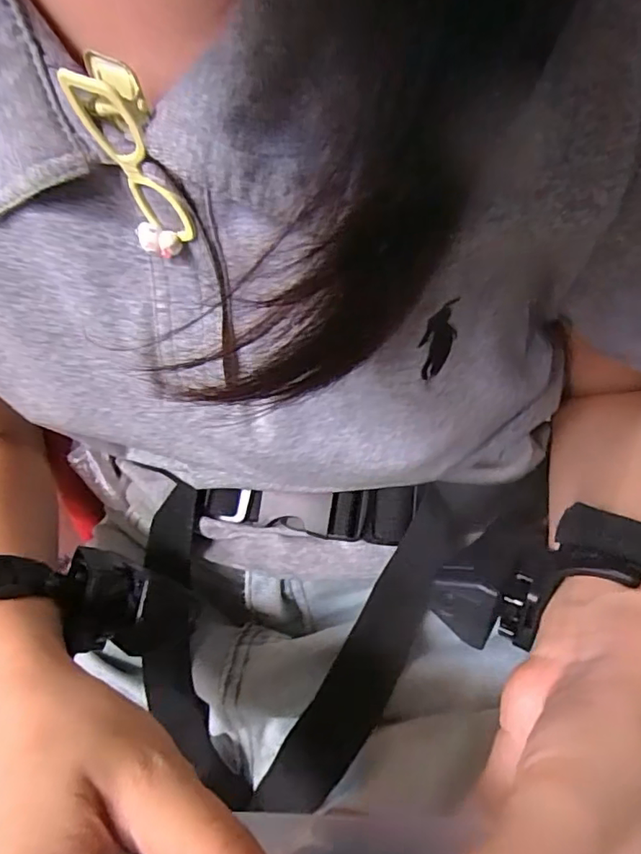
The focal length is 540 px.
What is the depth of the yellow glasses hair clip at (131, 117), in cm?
15.7
